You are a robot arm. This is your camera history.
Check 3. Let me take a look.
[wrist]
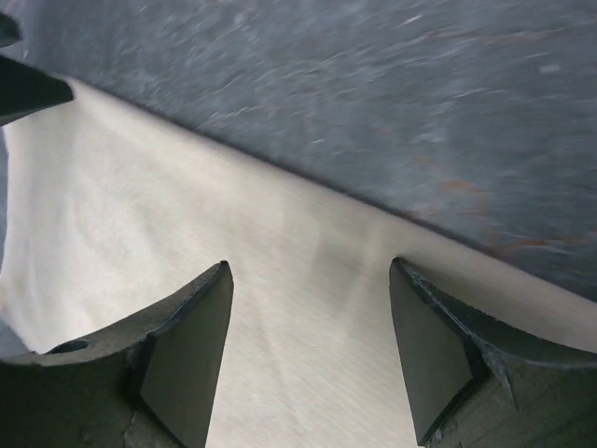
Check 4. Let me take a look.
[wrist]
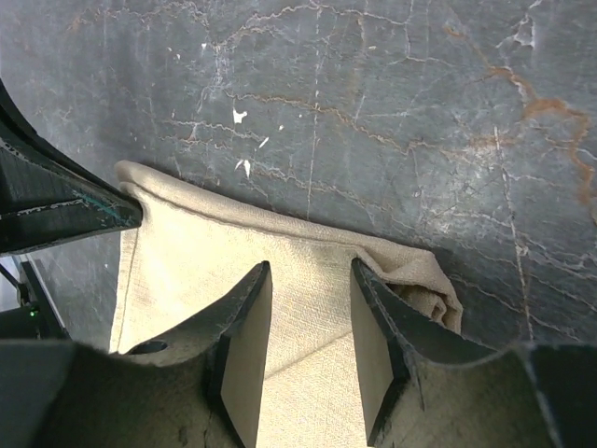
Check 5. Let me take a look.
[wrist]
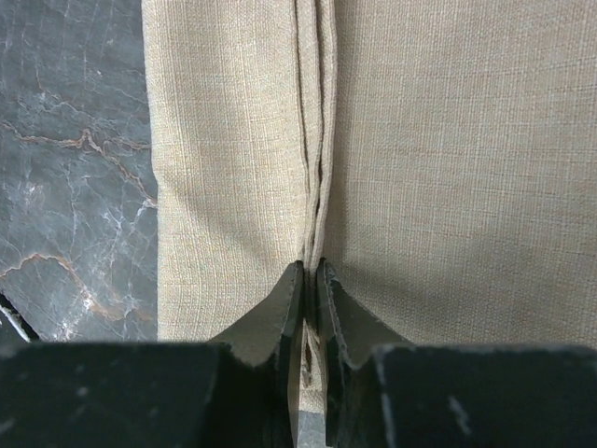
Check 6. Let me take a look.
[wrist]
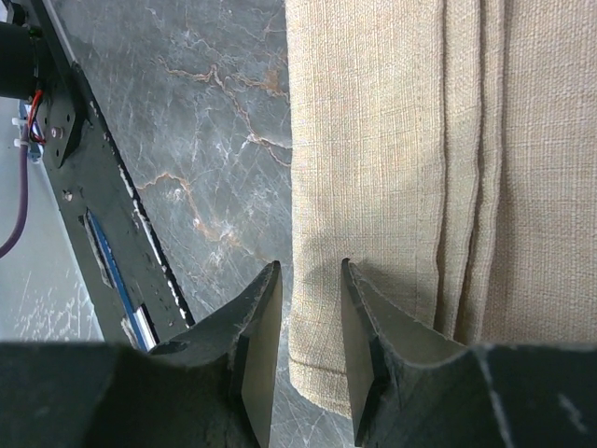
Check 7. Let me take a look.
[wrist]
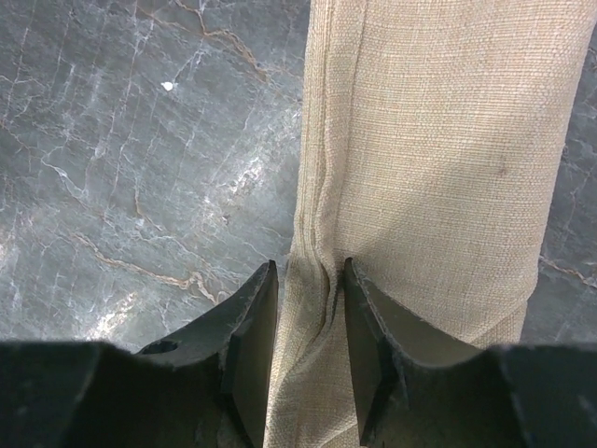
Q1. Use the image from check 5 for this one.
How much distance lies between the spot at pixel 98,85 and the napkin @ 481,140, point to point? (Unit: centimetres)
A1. 16.8cm.

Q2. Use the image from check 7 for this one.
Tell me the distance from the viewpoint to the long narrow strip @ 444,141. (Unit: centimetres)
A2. 12.7cm.

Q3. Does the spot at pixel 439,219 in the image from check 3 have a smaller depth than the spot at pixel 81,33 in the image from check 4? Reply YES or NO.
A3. YES.

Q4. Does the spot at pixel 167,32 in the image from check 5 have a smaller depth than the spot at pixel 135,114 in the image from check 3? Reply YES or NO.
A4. YES.

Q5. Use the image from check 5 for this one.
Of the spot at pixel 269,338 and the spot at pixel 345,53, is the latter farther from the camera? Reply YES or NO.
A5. YES.

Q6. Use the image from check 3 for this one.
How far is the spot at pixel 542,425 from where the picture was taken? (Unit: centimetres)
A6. 5.5cm.

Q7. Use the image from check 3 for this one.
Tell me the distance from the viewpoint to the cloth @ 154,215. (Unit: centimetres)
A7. 25.0cm.

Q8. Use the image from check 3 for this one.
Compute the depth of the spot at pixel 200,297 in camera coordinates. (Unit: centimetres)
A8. 10.8cm.

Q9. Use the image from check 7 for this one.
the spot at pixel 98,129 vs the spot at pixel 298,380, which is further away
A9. The spot at pixel 98,129.

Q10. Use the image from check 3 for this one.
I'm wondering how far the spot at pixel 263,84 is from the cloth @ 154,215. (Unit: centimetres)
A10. 11.1cm.

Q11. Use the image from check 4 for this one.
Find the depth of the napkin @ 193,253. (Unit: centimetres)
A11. 23.4cm.

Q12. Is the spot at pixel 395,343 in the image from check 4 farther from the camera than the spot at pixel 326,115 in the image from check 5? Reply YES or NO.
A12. NO.

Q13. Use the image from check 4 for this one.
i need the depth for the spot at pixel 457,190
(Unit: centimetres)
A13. 12.4cm.

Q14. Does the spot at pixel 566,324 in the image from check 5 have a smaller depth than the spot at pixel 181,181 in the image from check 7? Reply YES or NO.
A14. YES.

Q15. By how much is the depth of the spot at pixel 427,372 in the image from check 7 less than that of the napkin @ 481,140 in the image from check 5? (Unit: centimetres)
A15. 7.6cm.

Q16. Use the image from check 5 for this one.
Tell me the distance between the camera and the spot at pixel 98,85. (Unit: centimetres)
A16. 19.0cm.

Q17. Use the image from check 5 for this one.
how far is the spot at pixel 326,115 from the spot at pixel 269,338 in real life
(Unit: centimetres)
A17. 8.5cm.

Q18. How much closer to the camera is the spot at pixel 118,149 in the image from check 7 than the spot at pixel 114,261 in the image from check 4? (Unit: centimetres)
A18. 16.6cm.

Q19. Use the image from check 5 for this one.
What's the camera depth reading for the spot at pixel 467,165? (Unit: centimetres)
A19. 12.5cm.

